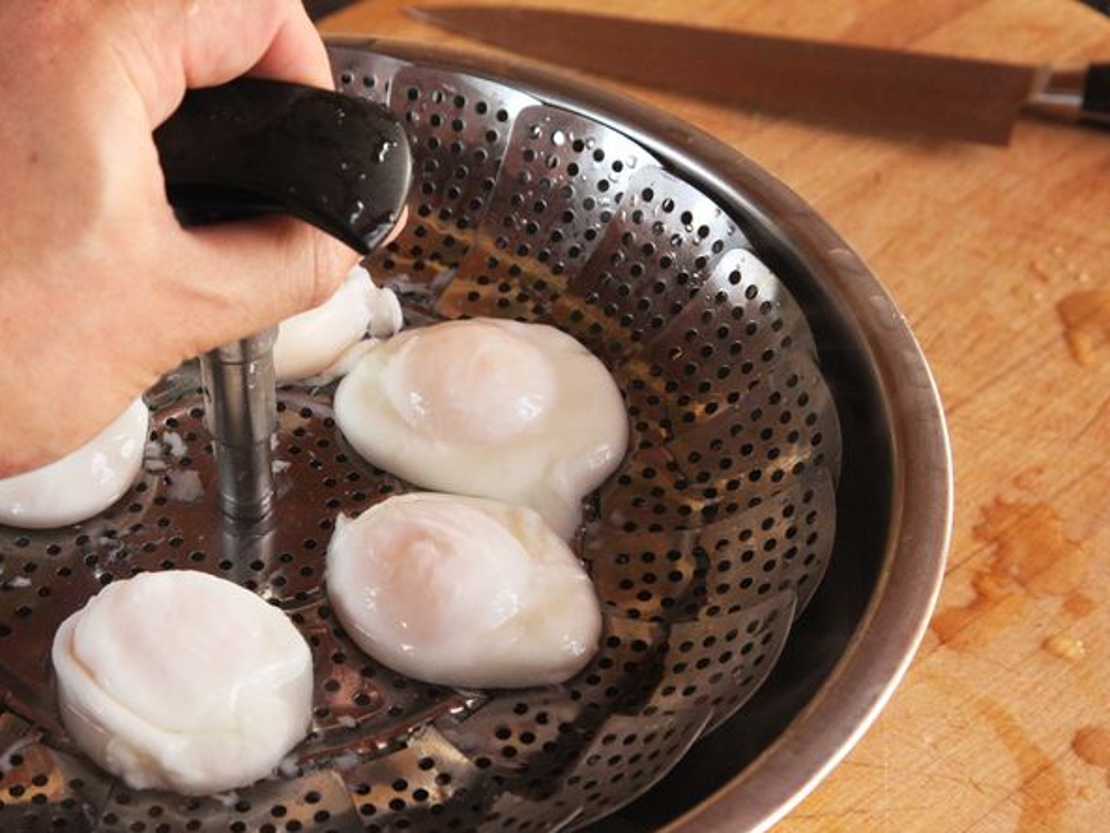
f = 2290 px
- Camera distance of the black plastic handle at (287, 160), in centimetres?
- 49.0 cm
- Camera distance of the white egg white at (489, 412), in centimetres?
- 60.8 cm
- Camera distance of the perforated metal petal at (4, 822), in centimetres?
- 54.0 cm
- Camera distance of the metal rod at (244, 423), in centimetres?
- 58.4 cm
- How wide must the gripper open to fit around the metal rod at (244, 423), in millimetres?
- 17 mm
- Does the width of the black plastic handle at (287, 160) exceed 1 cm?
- yes
